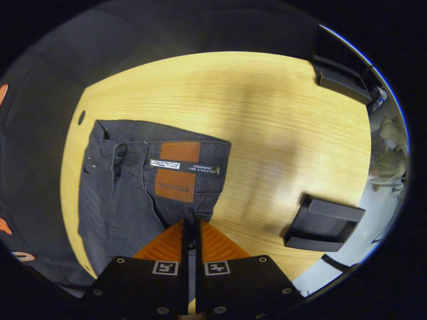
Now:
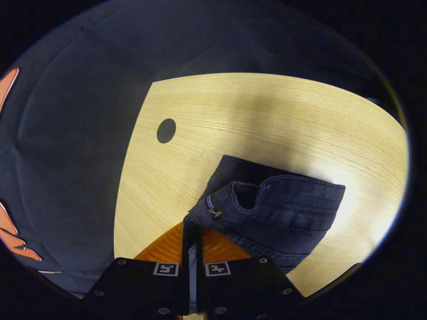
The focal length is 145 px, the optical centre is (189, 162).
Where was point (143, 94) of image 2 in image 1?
[78, 97]
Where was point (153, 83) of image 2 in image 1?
[86, 88]
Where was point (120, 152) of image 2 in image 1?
[64, 137]
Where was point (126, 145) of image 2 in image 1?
[68, 132]
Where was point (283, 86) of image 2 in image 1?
[128, 76]
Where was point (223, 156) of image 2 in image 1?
[96, 121]
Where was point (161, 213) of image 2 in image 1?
[77, 169]
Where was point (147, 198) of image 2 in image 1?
[73, 162]
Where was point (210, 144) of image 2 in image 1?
[93, 119]
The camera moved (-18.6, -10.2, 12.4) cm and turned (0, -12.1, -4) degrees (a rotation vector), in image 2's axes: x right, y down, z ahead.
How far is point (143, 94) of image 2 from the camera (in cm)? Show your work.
Same point in image 1: (78, 97)
Lens distortion: too large to triangulate
Depth by eye ≈ 31.5 cm
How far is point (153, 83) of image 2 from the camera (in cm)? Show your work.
Same point in image 1: (86, 88)
Lens distortion: too large to triangulate
Depth by eye ≈ 31.0 cm
